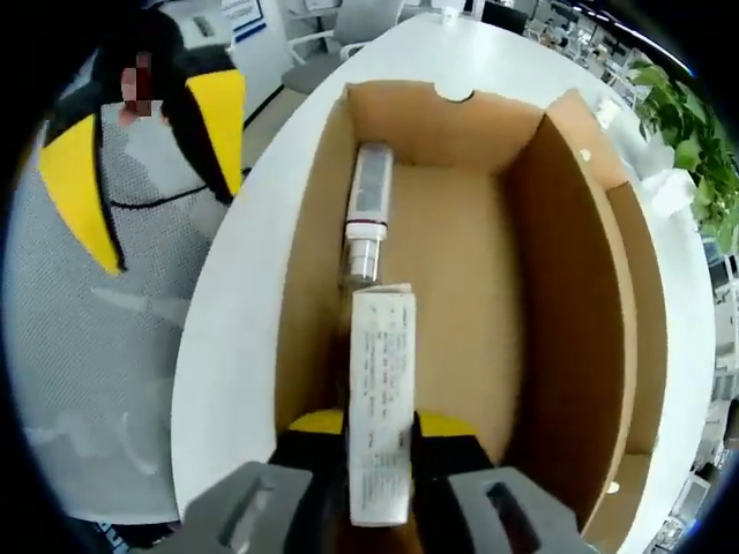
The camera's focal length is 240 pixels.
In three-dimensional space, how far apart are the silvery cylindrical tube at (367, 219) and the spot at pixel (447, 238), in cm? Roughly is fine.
7 centimetres.
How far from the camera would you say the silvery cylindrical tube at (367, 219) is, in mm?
154 millimetres.
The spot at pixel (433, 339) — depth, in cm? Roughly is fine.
16 centimetres.
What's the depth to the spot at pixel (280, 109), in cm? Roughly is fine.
127 centimetres.
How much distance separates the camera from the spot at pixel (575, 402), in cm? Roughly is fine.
10 centimetres.
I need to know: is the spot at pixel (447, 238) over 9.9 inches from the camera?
No.
